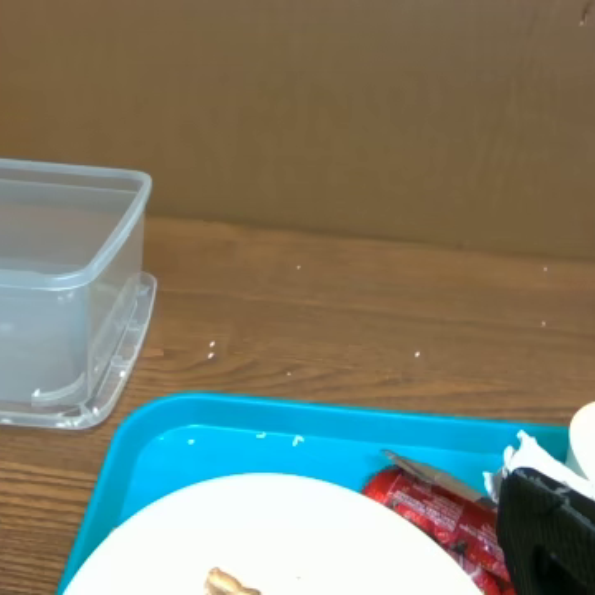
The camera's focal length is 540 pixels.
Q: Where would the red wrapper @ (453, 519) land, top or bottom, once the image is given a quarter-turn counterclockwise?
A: top
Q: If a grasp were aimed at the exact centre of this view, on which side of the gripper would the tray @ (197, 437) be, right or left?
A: left
